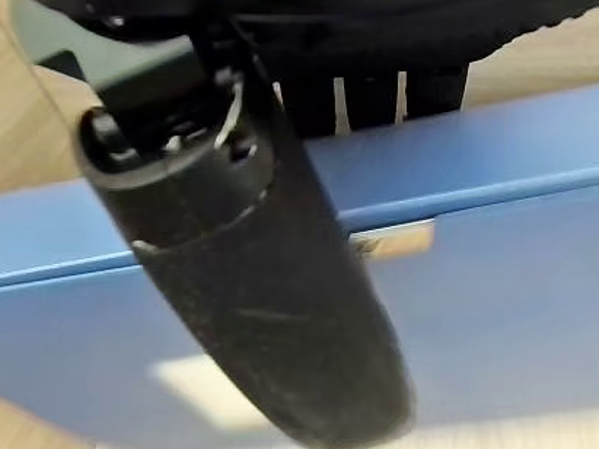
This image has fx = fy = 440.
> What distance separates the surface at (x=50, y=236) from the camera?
About 102 millimeters
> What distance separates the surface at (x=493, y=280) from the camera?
About 105 millimeters
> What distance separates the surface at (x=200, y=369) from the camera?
About 153 millimeters
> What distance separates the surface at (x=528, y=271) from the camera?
About 102 millimeters
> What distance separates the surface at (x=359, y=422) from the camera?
About 87 millimeters
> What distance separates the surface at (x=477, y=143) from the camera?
About 91 millimeters
